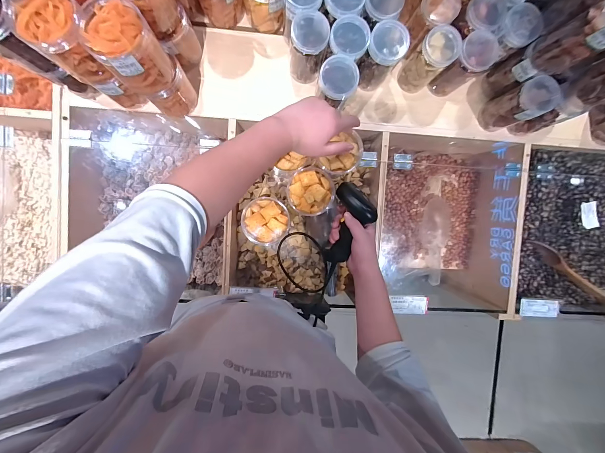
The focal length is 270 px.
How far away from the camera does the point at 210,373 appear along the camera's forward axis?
0.256 metres

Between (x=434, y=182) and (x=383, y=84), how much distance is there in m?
0.319

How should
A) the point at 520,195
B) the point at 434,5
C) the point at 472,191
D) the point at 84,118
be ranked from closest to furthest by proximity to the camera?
the point at 434,5 < the point at 84,118 < the point at 520,195 < the point at 472,191

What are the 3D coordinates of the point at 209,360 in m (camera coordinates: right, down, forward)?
(-0.095, 0.137, 0.279)

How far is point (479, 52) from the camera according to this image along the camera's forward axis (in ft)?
1.572

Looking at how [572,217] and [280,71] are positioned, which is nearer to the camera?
[280,71]

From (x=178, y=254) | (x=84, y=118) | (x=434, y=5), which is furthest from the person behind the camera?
(x=84, y=118)

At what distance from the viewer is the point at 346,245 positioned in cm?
53.5

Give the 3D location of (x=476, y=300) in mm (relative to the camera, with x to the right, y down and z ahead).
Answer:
(450, 191, 709)

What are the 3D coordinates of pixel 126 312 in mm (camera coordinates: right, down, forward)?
(-137, 67, 213)

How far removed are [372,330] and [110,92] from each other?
621 mm

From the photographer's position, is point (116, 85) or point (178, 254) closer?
point (178, 254)

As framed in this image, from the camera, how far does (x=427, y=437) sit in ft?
1.024

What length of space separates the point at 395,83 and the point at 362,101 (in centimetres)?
8.1

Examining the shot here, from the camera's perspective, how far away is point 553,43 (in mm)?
454

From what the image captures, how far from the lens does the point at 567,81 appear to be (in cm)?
49.7

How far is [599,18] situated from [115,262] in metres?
0.673

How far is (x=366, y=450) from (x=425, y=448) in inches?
3.57

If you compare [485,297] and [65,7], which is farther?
[485,297]

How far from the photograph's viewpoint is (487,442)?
70.00 inches

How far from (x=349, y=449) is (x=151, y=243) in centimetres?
25.4

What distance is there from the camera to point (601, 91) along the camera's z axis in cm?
44.7

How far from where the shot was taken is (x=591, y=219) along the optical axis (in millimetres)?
651
